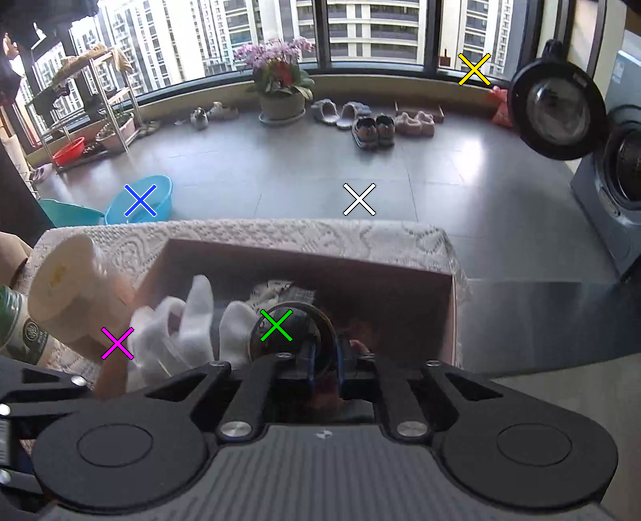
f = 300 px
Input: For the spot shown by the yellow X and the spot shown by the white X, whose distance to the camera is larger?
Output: The spot shown by the yellow X
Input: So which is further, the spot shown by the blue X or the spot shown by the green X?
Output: The spot shown by the blue X
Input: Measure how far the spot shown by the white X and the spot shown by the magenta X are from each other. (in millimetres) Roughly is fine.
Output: 1034 mm
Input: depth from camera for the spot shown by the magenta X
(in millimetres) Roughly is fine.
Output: 149 mm
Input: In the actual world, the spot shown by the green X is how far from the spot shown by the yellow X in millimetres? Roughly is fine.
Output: 2158 mm
